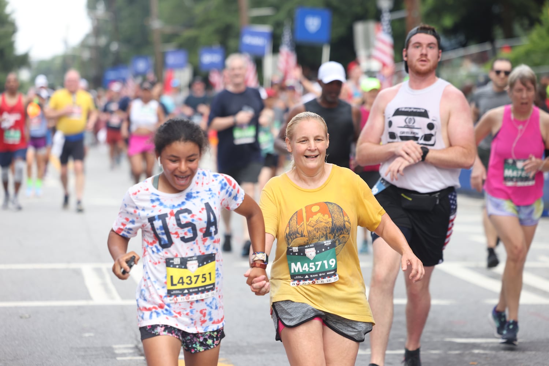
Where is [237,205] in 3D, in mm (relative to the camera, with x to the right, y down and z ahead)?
(-188, 115, 4277)

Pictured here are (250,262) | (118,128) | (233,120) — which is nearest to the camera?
(250,262)

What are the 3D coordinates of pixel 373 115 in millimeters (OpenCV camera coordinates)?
(659, -447, 5559)

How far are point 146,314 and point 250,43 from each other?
988 inches

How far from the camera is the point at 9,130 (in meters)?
13.8

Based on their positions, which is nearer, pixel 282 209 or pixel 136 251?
pixel 282 209

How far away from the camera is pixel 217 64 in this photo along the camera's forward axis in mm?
36312

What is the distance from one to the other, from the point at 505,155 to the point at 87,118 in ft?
29.9

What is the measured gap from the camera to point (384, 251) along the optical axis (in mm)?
5230

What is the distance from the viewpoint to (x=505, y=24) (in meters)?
36.7

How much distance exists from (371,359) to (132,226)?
178 cm

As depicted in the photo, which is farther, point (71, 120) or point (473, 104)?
point (71, 120)

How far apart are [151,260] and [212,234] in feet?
1.05

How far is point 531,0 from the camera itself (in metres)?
36.2

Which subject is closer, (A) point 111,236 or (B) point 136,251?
(A) point 111,236

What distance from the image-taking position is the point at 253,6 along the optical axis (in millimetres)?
55188

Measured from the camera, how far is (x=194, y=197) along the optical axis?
4121 mm

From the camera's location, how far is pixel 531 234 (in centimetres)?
640

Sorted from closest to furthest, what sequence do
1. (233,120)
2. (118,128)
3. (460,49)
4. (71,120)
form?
(233,120)
(71,120)
(118,128)
(460,49)

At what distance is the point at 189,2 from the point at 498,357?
68.6m

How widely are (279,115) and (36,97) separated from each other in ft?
16.9

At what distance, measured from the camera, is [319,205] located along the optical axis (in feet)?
13.7

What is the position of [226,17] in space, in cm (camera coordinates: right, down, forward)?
(-331, -1133, 5700)
